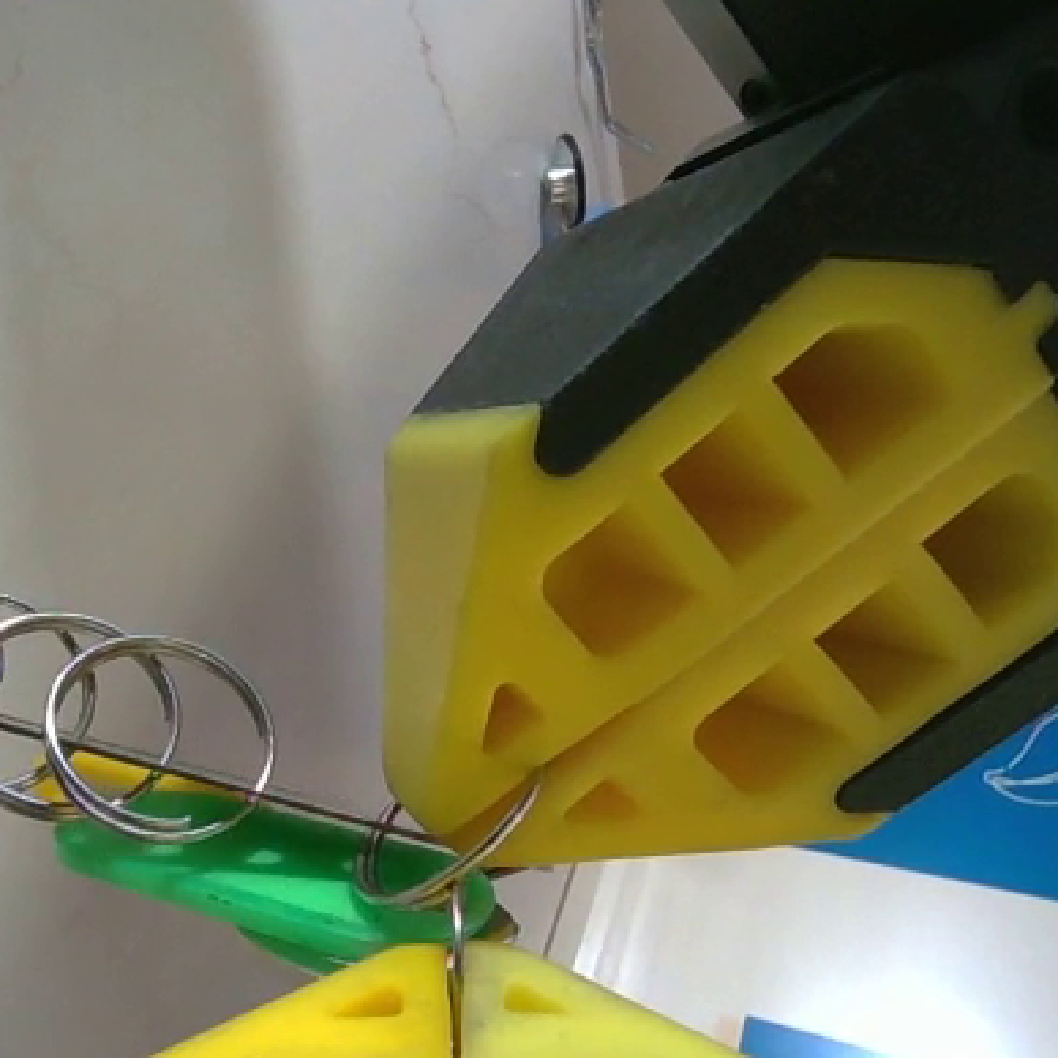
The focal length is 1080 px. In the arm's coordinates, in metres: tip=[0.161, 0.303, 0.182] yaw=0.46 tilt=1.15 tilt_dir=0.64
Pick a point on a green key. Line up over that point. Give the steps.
Green key: pixel (254, 876)
Where the gripper would land: (270, 944)
Error right in the image ≈ 0.004 m
Error up in the image ≈ 0.004 m
Image right, in the arm's axes = (cos(yaw), sin(yaw)) = (cos(0.46), sin(0.46)) = (0.896, 0.444)
Image up, in the arm's axes = (-sin(yaw), cos(yaw)) = (-0.444, 0.896)
Move = error right × image right + error up × image up = 0.004 × (0.896, 0.444) + 0.004 × (-0.444, 0.896) = (0.002, 0.005) m
New position = tip + move = (0.161, 0.303) + (0.002, 0.005) = (0.163, 0.308) m
Length of the move = √(0.002² + 0.005²) = 0.005 m
Lined up before moving (within 0.02 m)? 0.005 < 0.02, so yes
